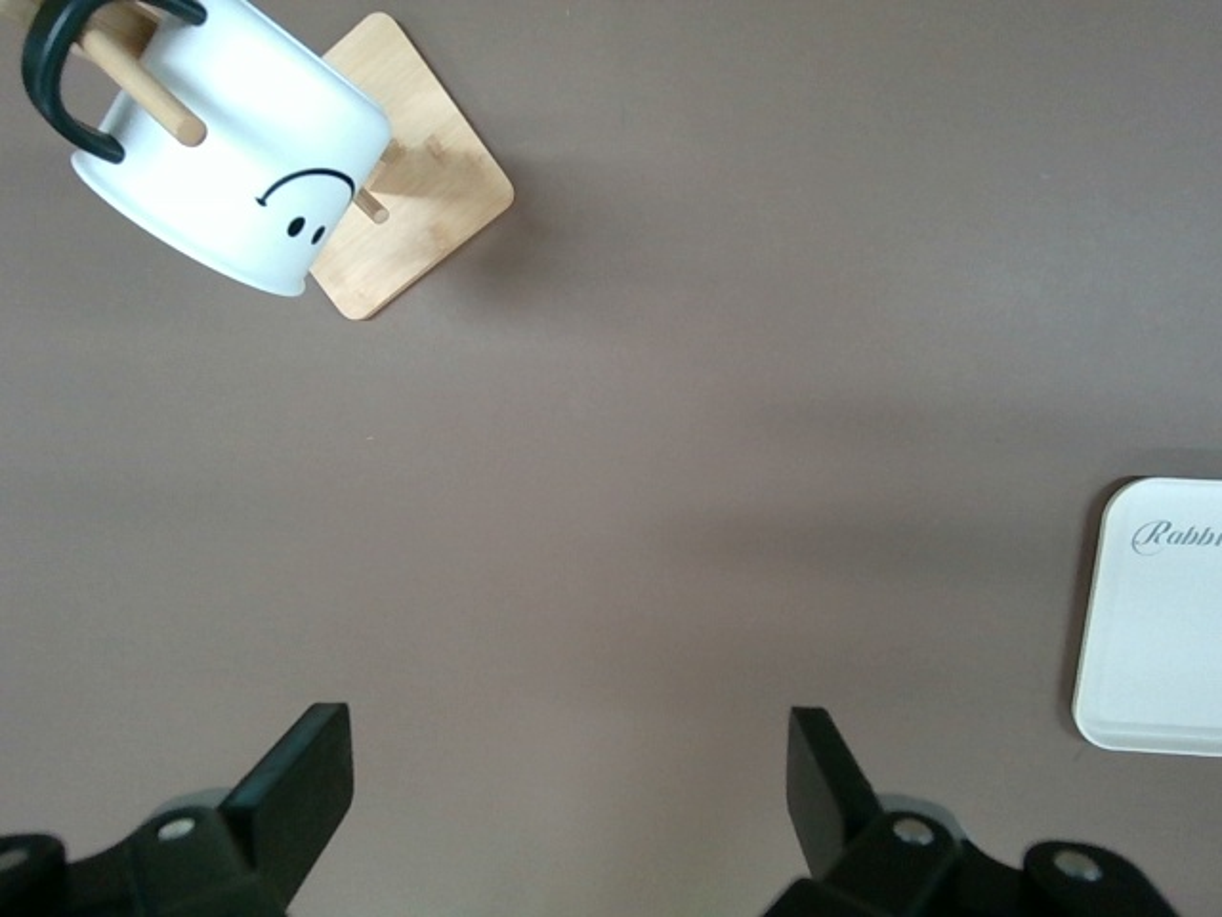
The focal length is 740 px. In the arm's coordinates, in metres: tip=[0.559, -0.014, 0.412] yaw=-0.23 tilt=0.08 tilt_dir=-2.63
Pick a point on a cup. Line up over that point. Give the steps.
Cup: pixel (249, 201)
Spot straight below the gripper: (636, 469)
Gap right in the picture ~ -0.135 m
Gap up in the picture ~ 0.147 m
Picture right, in the arm's axes = (cos(yaw), sin(yaw)) = (cos(-0.23), sin(-0.23)) = (0.974, -0.228)
Picture up, in the arm's axes = (-sin(yaw), cos(yaw)) = (0.228, 0.974)
Move = gap right * picture right + gap up * picture up = -0.135 * (0.974, -0.228) + 0.147 * (0.228, 0.974) = (-0.098, 0.174) m
Target = tip + move = (0.559, -0.014) + (-0.098, 0.174) = (0.461, 0.160) m
Distance to move = sqrt((-0.098)**2 + 0.174**2) = 0.200 m
Already lined up (within 0.02 m)? 0.200 >= 0.02, so no
